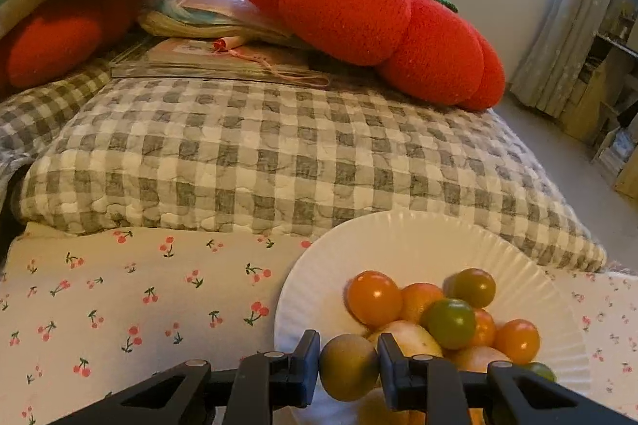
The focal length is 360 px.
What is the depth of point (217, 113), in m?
0.27
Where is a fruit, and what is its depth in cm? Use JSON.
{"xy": [373, 296], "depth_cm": 20.6}
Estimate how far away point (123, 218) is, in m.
0.24
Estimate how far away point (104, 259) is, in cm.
22.6
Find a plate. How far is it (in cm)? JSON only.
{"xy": [410, 246], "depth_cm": 25.3}
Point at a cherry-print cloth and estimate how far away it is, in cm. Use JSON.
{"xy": [80, 318], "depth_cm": 19.4}
